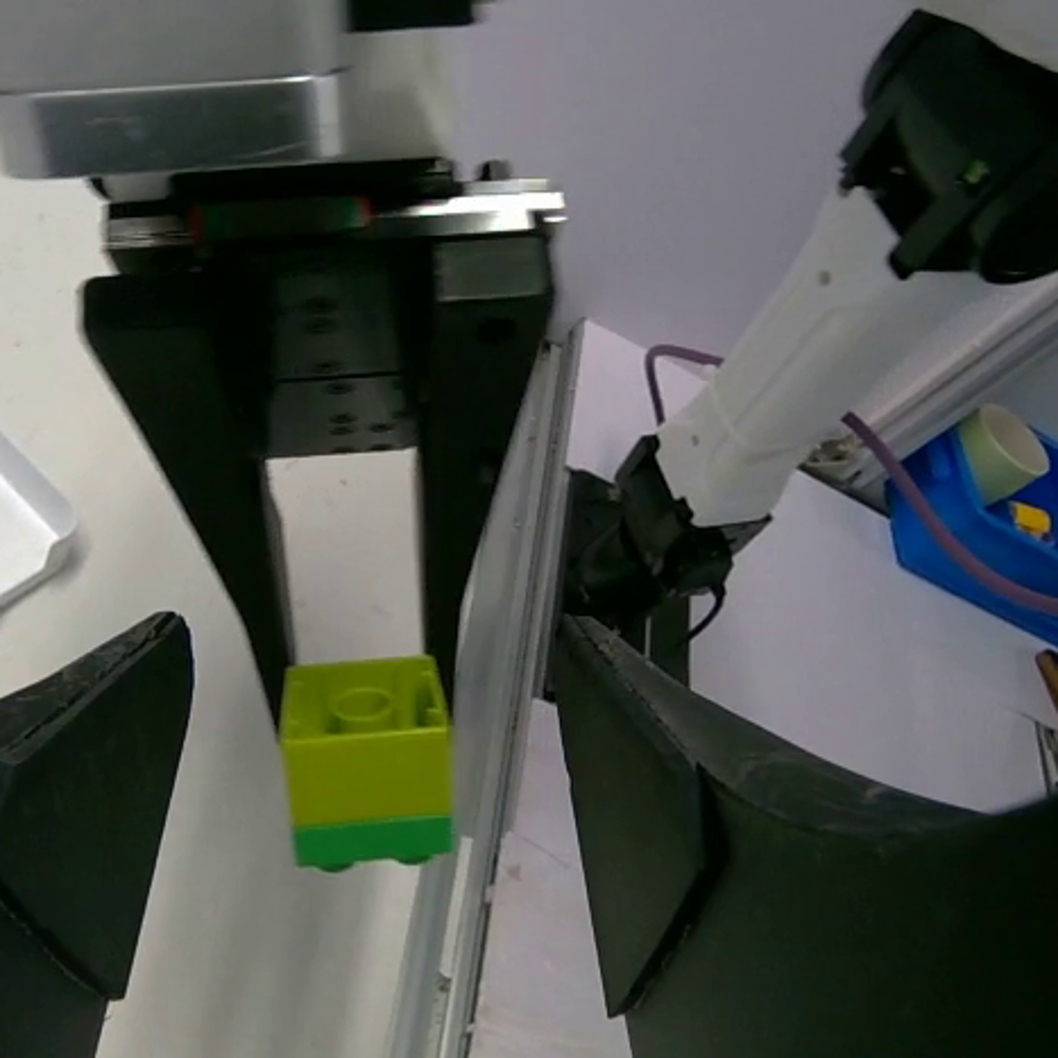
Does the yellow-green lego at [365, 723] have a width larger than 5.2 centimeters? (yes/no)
no
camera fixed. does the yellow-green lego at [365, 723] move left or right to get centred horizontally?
right
